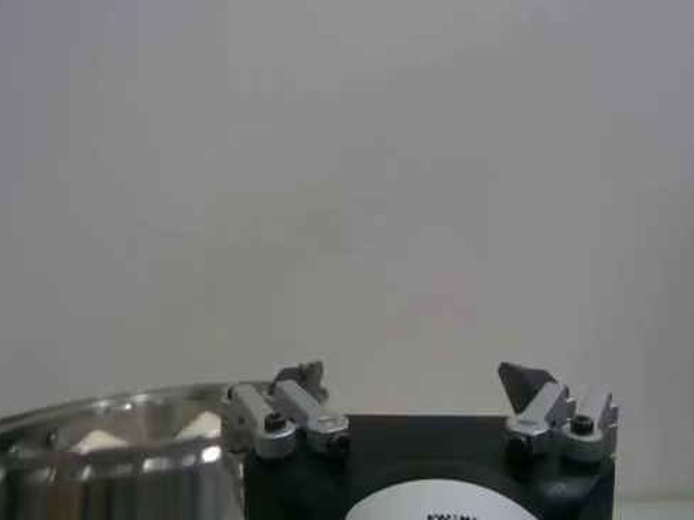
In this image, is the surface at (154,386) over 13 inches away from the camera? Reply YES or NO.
YES
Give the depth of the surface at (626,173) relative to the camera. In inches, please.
25.6 inches
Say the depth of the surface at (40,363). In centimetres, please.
84.2 centimetres
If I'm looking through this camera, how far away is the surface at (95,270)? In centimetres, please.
83.4 centimetres
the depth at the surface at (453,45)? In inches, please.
28.3 inches
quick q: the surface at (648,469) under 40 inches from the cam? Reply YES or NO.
YES
